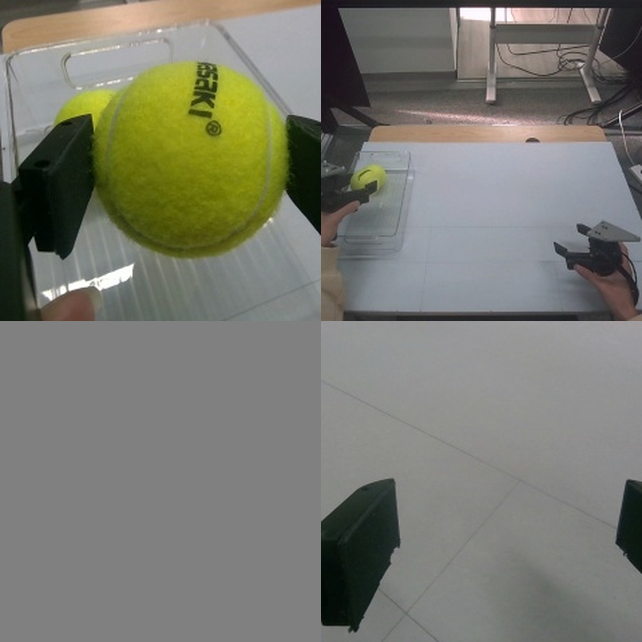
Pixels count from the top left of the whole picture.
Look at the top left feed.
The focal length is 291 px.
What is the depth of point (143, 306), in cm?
17.6
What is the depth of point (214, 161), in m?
0.086
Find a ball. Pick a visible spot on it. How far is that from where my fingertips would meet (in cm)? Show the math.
Where the fingertips would meet: at (182, 147), depth ≈ 10.8 cm
Ball: at (190, 157), depth ≈ 8.6 cm
Forward = object depth − fingertip depth = 8.6 − 10.8 = -2.2 cm
Right of the fingertips ≈ 0.1 cm
Down from the fingertips ≈ 0.4 cm
Distance = √(forward² + right² + down²) = √((-2.2)² + 0.1² + 0.4²) = 2.2 cm
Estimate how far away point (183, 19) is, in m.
0.398
